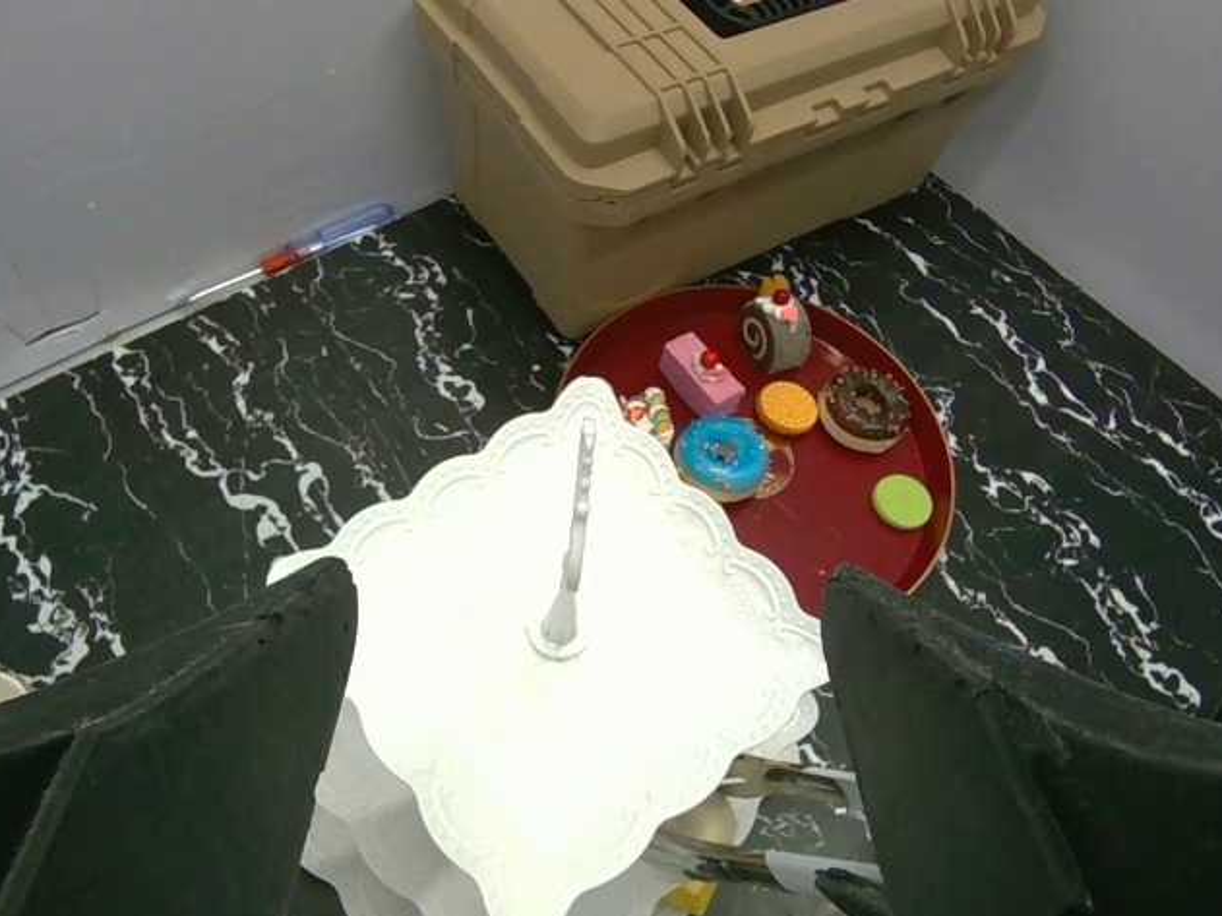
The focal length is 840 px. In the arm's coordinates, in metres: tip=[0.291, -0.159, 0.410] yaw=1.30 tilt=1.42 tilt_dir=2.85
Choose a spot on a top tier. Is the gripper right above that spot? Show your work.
Top tier: pixel (554, 754)
Where the gripper would land: (532, 749)
Error right in the image ≈ 0.008 m
Error up in the image ≈ -0.001 m
Image right, in the arm's axes = (cos(yaw), sin(yaw)) = (cos(1.30), sin(1.30)) = (0.267, 0.964)
Image up, in the arm's axes = (-sin(yaw), cos(yaw)) = (-0.964, 0.267)
Move = error right × image right + error up × image up = 0.008 × (0.267, 0.964) + (-0.001) × (-0.964, 0.267) = (0.003, 0.007) m
Target = tip + move = (0.291, -0.159) + (0.003, 0.007) = (0.294, -0.152) m
Distance to move = √(0.003² + 0.007²) = 0.008 m
Lined up (within 0.02 m)? 0.008 < 0.02, so yes
